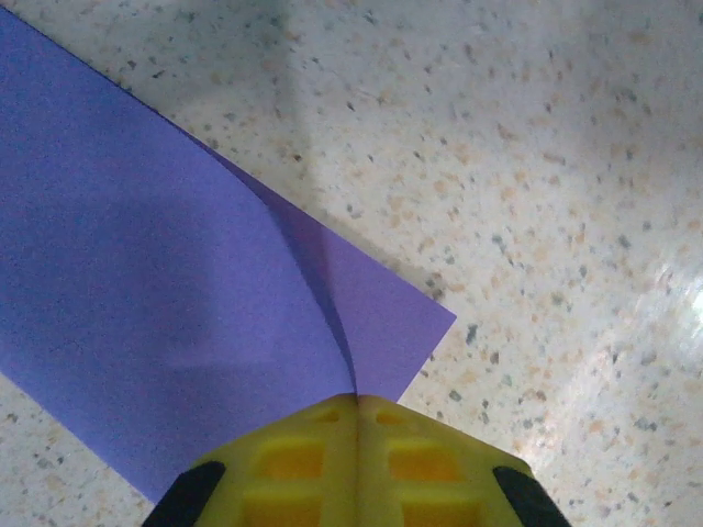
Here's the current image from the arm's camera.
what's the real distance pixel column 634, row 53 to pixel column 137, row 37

Around 15.1 centimeters, point to point.

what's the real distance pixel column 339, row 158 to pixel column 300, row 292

Around 4.1 centimeters, point to point.

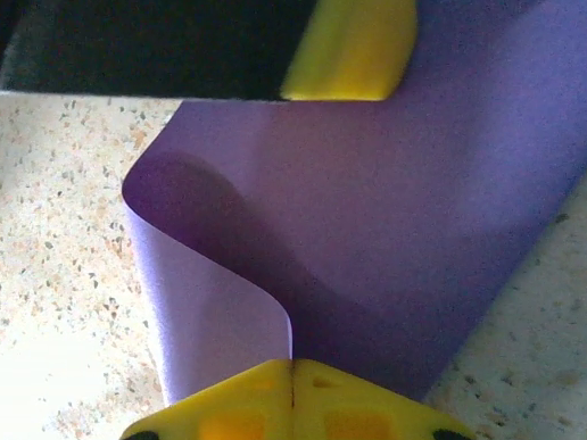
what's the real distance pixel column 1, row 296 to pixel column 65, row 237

Around 5.0 centimeters, point to point.

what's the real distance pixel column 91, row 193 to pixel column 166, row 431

Around 10.7 centimeters, point to point.

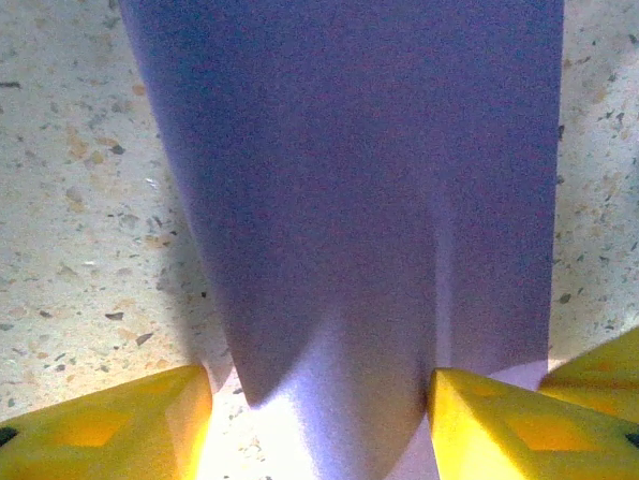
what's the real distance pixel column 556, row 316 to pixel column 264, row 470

Around 9.2 centimeters, point to point.

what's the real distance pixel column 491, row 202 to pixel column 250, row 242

Around 5.6 centimeters, point to point.

